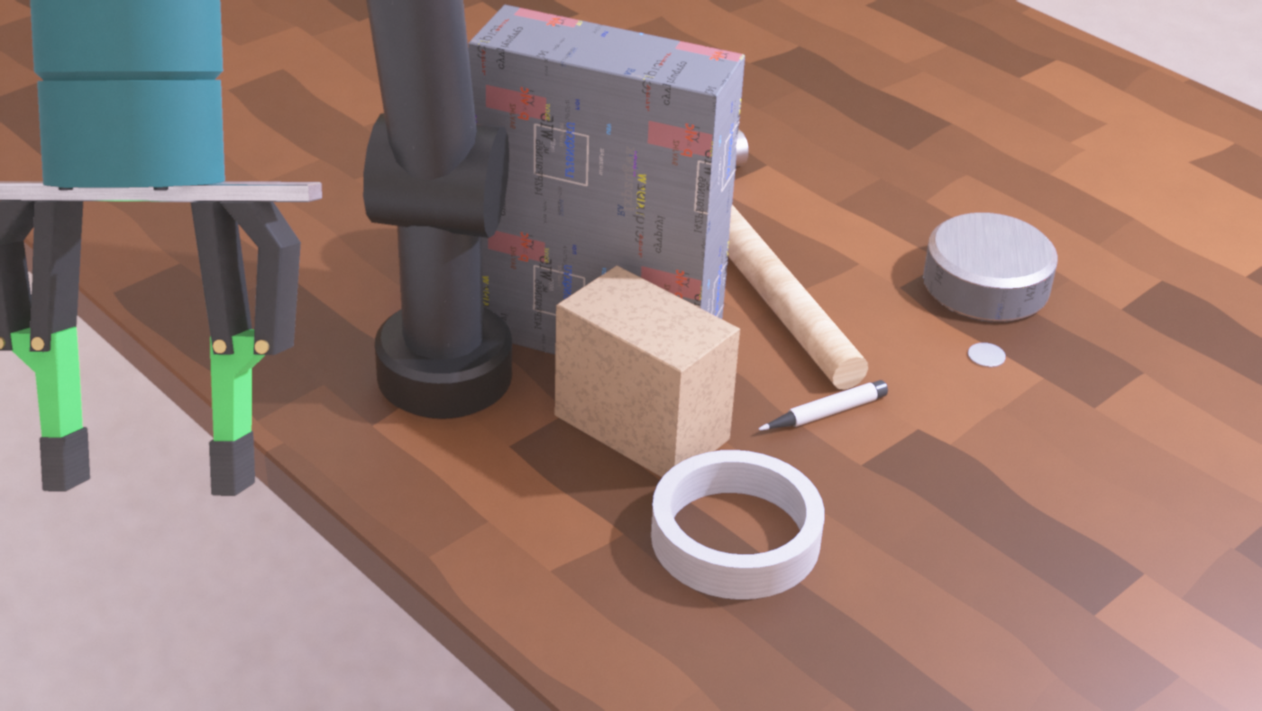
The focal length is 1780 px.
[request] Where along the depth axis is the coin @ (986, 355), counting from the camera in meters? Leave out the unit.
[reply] 1.142
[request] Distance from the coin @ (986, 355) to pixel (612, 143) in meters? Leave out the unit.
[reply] 0.295
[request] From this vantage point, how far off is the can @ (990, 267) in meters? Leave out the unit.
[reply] 1.162
